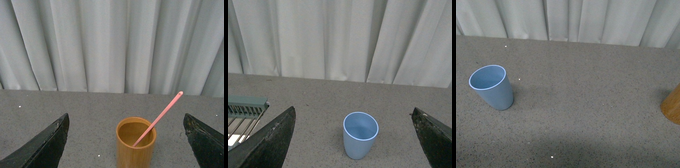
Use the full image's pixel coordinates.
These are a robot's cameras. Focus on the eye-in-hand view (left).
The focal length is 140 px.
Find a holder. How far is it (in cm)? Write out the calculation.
Location: (135, 151)
Edges: (116, 142), (155, 142)
Apparent size = 155 − 116 = 39 px
Actual size ≈ 7.5 cm
Distance = focal length × actual size ÷ apparent size = 140 × 7.5 ÷ 39 = 26.9 cm
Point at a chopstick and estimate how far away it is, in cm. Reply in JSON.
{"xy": [159, 117], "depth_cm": 27.5}
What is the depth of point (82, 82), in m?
0.622
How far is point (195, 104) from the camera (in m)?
0.571
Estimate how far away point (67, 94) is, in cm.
62.2
